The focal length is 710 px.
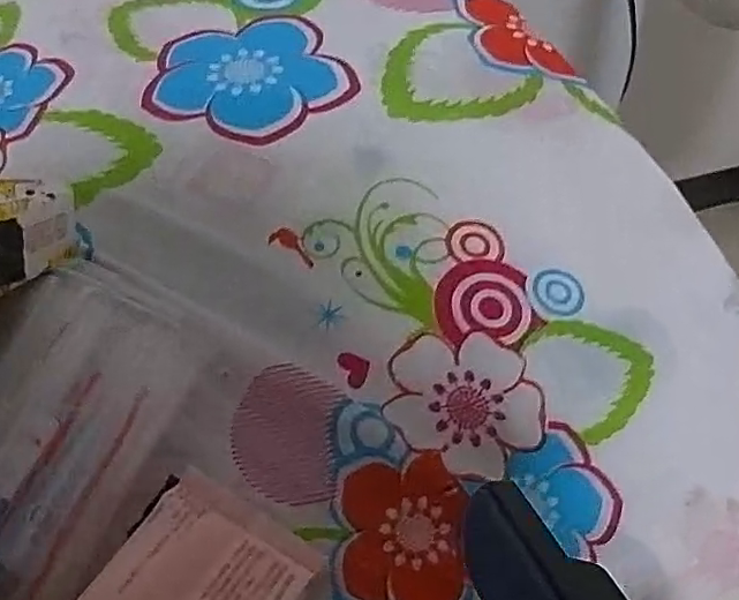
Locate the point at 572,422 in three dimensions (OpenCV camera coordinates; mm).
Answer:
(51, 30, 170)

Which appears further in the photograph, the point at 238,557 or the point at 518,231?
the point at 518,231

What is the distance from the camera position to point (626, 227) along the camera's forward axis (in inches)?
8.29

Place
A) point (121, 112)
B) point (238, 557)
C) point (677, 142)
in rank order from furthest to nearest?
point (677, 142)
point (121, 112)
point (238, 557)

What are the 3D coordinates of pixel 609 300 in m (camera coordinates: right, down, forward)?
(0.068, 0.000, 0.193)

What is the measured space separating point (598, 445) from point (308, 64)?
0.176m

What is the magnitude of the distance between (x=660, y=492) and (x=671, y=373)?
3.5 cm

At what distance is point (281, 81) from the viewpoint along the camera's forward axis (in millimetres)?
255

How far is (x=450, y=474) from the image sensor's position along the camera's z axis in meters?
0.162

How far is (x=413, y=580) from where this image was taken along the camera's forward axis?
147mm

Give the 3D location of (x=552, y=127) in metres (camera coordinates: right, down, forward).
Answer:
(0.066, -0.059, 0.239)

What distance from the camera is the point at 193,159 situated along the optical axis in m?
0.228

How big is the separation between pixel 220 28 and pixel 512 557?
0.252m

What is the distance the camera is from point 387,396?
175 millimetres

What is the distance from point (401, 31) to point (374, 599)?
0.218 m

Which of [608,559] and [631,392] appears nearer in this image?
[608,559]

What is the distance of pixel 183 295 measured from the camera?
0.192 m

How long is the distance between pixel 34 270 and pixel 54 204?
0.023 meters

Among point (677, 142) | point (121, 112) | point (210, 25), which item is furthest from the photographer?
point (677, 142)

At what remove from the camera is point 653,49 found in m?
0.880

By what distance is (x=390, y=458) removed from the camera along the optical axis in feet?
0.540

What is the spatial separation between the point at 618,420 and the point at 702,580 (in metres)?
0.046

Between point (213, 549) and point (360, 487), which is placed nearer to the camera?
point (213, 549)
